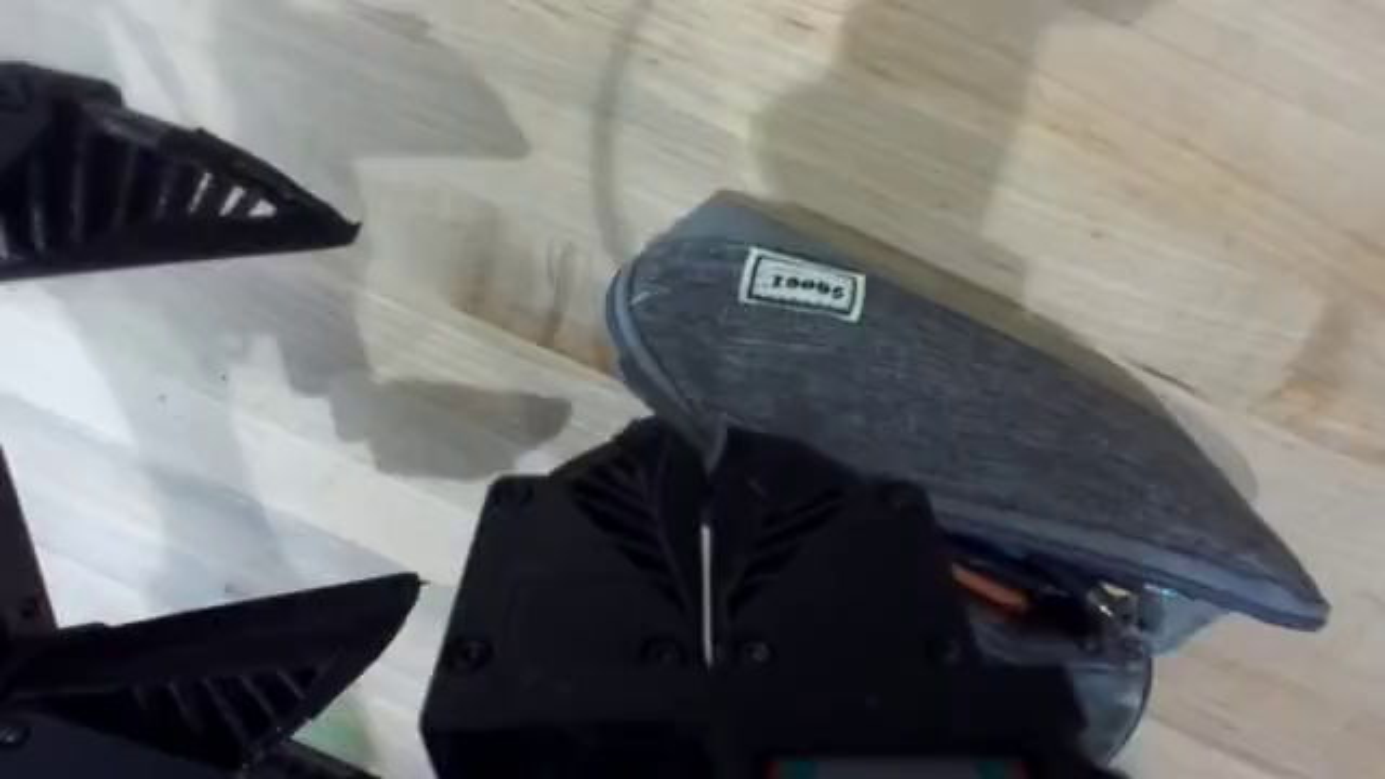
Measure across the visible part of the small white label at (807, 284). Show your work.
Actual span ≈ 3.7 cm
Edge pixels: (744, 273), (865, 295)
Apparent span = √((865 - 744)² + (295 - 273)²) = 123 px
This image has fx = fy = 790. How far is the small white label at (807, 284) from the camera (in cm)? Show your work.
Distance = focal length × actual span / apparent span = 790 × 3.7 / 123 = 23.8 cm
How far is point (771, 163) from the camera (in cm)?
27.2
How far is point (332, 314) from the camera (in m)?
0.326
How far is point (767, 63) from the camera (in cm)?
25.9
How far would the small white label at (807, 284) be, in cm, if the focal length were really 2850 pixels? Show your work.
Distance = focal length × actual span / apparent span = 2850 × 3.7 / 123 = 85.7 cm
